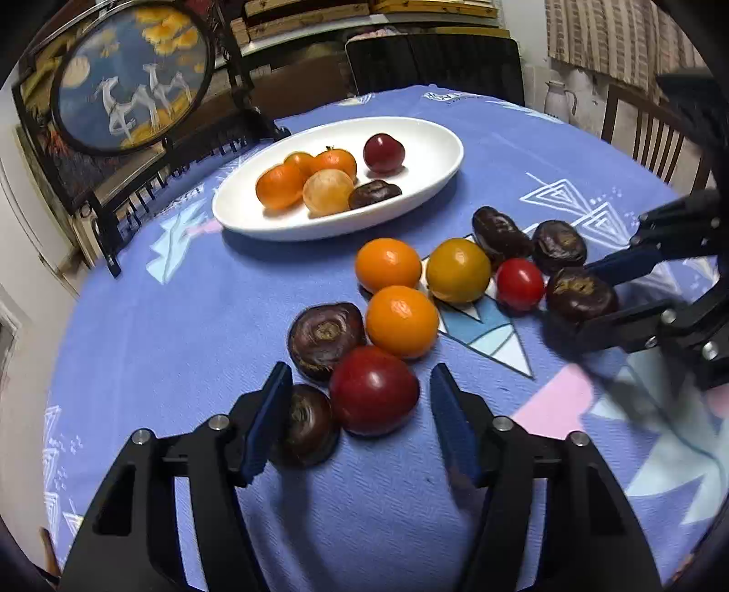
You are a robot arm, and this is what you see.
the red plum width across	0.036 m.
viewer distance to the red plum	0.102 m.
